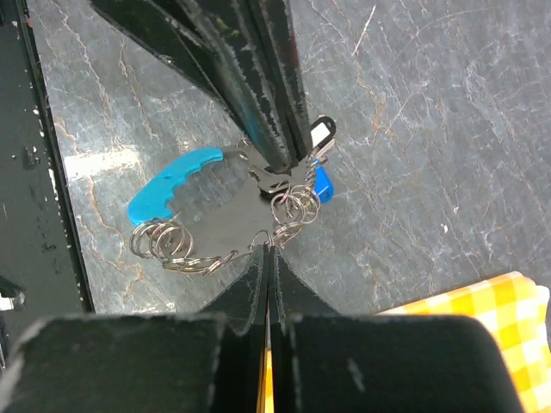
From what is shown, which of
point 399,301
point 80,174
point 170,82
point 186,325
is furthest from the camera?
point 399,301

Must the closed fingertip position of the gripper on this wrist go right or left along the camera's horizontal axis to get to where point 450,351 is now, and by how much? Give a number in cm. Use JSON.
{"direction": "right", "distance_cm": 1.9}

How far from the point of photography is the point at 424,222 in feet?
1.17

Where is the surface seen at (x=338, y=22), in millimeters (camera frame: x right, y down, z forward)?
(68, -193, 350)

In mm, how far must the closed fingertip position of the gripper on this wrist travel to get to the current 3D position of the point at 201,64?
84

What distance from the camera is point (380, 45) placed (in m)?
0.36

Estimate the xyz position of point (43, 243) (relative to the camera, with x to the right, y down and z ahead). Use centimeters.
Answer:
(-18.5, 2.9, 26.8)

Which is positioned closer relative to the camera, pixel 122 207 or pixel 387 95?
pixel 122 207

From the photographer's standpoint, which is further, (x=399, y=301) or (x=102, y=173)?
(x=399, y=301)

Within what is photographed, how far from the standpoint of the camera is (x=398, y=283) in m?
0.34

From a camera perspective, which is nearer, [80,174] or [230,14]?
[230,14]

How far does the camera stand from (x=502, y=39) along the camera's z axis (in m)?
0.40

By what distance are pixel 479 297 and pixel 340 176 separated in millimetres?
194

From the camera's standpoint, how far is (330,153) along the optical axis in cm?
33.5

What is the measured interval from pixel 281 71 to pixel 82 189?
0.26 meters

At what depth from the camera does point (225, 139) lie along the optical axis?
0.31 metres

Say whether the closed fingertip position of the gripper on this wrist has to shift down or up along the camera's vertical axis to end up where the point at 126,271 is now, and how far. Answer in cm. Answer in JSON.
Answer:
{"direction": "down", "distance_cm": 3.3}

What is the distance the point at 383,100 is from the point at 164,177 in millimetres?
241

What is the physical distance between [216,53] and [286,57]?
0.052 feet

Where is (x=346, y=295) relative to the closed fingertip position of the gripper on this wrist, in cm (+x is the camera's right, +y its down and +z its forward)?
(7.3, 6.5, 17.9)

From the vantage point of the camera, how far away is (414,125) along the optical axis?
1.188 feet

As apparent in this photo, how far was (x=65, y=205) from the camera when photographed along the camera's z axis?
0.902 ft

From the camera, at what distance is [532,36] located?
0.41m

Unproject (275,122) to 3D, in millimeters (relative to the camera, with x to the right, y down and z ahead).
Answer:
(0, -21, 85)

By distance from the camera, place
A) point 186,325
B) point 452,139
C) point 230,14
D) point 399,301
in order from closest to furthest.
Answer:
point 186,325 → point 230,14 → point 399,301 → point 452,139

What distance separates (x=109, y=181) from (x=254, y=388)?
0.27 metres

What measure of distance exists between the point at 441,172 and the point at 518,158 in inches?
4.40
